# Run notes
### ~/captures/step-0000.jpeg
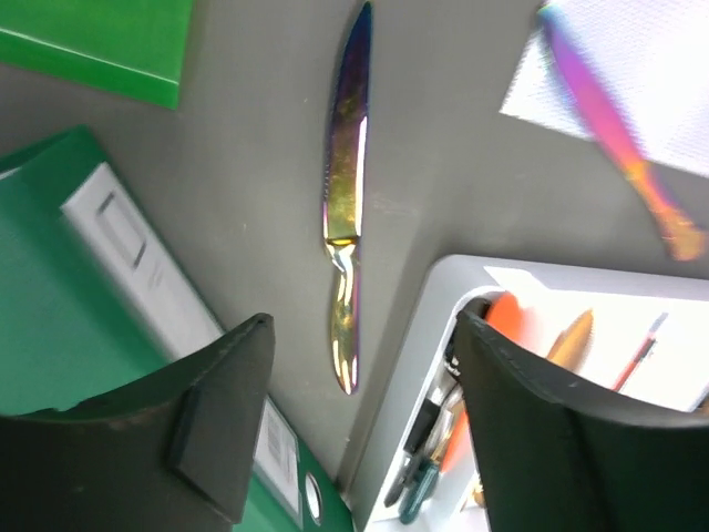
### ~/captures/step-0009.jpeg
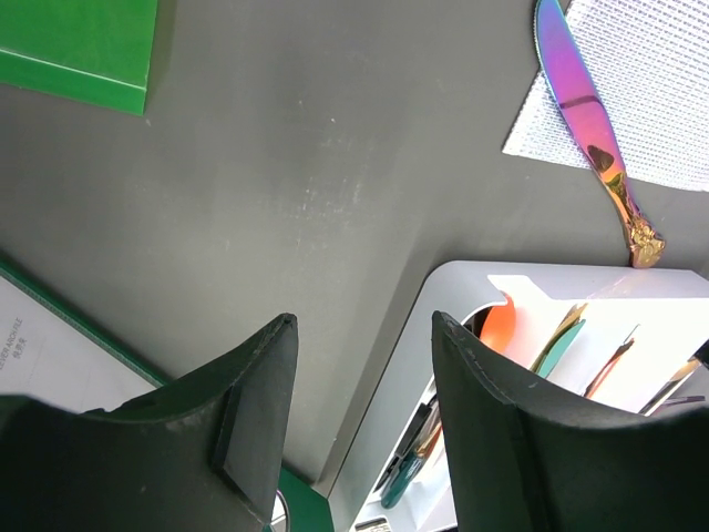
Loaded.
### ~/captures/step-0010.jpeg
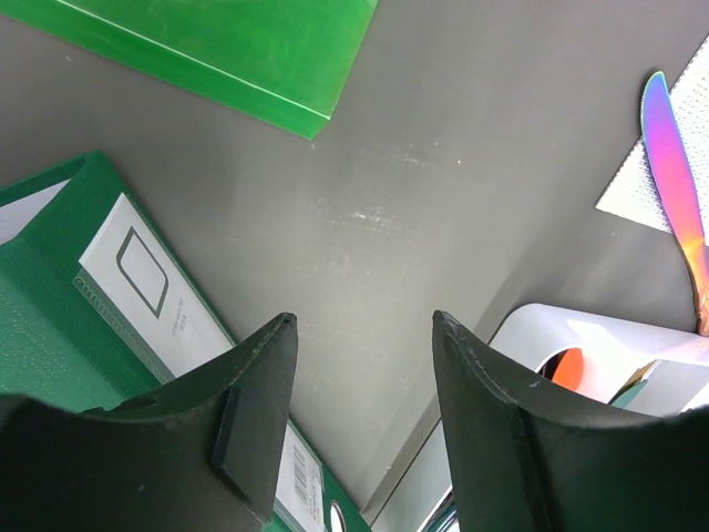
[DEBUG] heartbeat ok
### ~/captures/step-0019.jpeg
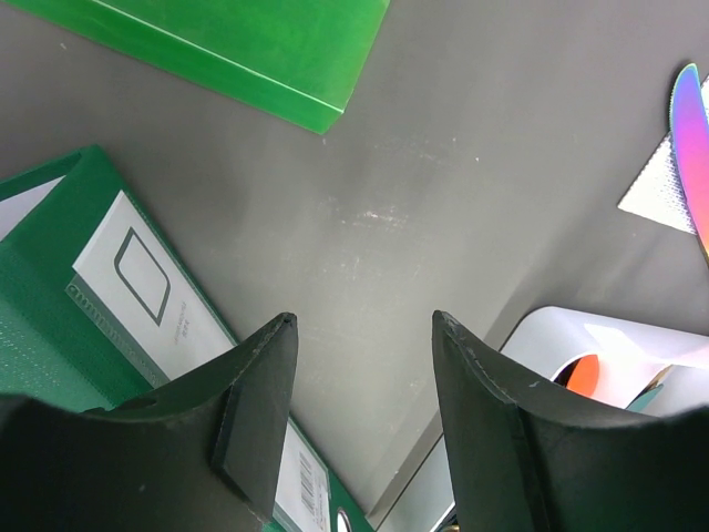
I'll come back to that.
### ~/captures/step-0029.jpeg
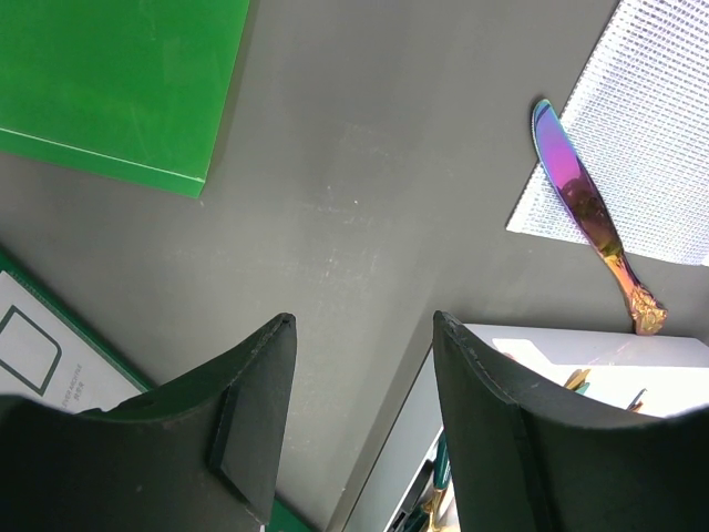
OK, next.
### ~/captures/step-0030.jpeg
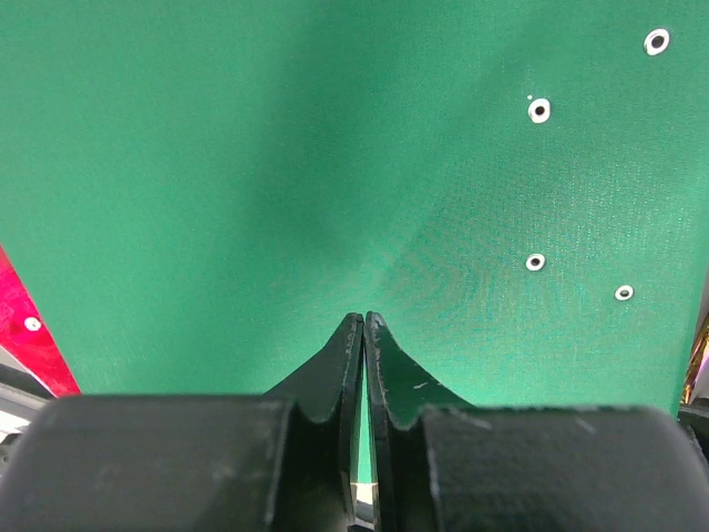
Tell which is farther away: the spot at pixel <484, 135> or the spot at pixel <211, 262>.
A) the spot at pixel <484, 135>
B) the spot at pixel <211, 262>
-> B
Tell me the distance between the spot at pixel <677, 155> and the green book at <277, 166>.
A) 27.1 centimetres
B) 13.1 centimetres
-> B
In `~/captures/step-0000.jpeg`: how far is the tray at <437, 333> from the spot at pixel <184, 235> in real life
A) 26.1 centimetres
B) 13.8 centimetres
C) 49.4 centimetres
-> B
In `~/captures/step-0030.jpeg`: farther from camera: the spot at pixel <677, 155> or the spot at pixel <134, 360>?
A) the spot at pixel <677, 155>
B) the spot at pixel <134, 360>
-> B
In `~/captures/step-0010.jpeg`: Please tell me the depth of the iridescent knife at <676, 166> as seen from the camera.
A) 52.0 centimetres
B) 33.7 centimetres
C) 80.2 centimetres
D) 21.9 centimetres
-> D
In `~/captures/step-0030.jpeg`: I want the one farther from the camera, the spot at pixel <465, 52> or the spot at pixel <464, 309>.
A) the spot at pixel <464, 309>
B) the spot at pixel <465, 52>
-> A
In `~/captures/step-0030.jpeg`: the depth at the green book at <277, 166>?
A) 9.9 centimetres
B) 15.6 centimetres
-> B
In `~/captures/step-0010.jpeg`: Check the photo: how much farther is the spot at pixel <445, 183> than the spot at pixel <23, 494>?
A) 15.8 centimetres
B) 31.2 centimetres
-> A
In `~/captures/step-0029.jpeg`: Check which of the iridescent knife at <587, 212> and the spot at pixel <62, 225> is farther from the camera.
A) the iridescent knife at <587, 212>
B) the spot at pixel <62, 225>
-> A
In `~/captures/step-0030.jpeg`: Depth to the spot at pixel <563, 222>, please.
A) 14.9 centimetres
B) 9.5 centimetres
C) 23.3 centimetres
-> A
